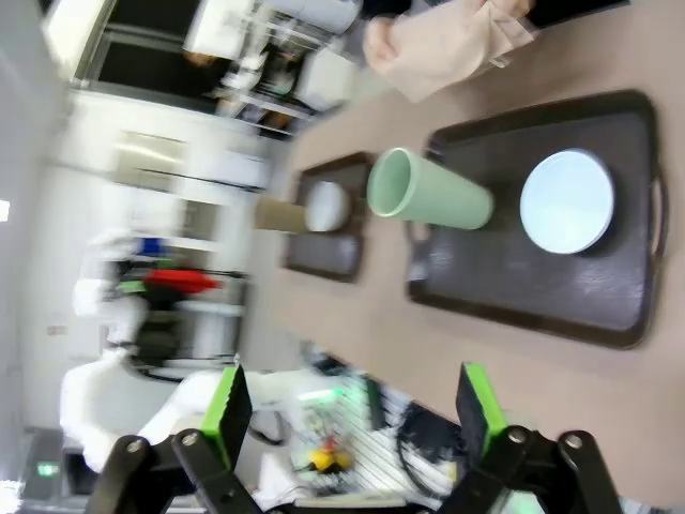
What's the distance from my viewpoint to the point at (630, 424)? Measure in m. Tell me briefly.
Roughly 0.316m from the viewpoint.

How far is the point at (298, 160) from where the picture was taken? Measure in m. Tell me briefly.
Somewhere near 1.170m.

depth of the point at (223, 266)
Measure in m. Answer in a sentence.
The depth is 4.678m.

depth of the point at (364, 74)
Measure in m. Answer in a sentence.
That's 2.894m.

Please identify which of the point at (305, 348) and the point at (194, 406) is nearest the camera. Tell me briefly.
The point at (194, 406), I think.

